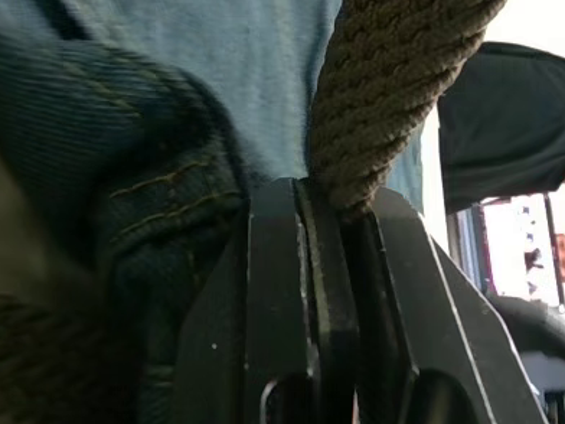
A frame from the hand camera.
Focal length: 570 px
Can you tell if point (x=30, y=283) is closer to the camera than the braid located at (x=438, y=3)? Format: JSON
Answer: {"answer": false}
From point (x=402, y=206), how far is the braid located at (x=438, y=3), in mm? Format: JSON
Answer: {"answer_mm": 28}
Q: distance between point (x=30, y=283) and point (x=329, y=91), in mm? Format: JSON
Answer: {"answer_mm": 57}
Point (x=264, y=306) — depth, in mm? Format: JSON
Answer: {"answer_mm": 62}
